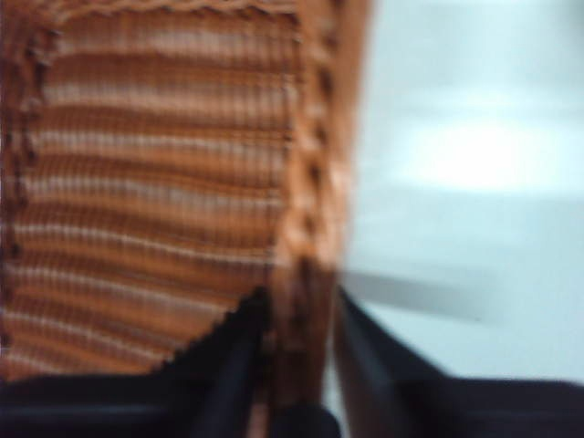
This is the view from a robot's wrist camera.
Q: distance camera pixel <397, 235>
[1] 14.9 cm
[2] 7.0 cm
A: 1
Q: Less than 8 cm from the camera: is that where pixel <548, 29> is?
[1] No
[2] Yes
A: 1
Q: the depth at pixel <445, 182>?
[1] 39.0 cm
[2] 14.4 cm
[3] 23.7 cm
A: 2
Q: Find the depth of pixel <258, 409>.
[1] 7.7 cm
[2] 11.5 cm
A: 2
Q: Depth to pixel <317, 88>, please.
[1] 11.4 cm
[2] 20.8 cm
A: 1
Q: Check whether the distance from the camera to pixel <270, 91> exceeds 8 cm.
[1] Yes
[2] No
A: 1
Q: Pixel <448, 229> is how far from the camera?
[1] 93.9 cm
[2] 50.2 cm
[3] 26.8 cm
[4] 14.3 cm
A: 4
